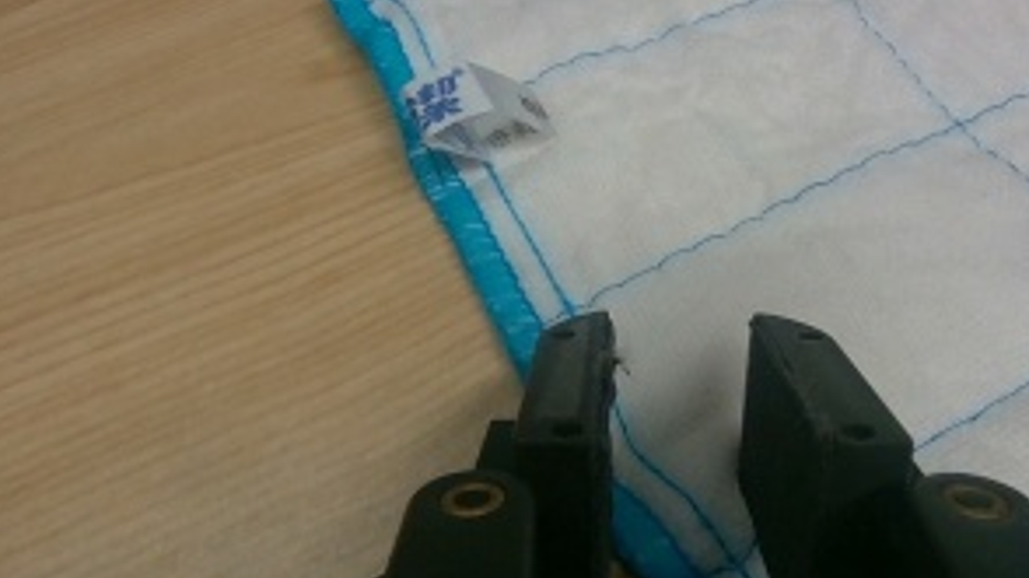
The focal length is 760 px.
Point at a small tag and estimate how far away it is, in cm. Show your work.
Location: (477, 113)
Opposite edges: (421, 130), (531, 93)
Span in the image = √((531 − 421)² + (130 − 93)²) = 116 px
Actual span ≈ 2.2 cm
Distance from the camera = focal length × actual span / span in the image = 760 × 2.2 / 116 = 14.4 cm
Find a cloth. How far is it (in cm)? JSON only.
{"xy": [978, 152], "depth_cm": 13.8}
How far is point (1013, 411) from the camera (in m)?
0.114
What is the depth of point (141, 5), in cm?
15.6
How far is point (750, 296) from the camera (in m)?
0.123
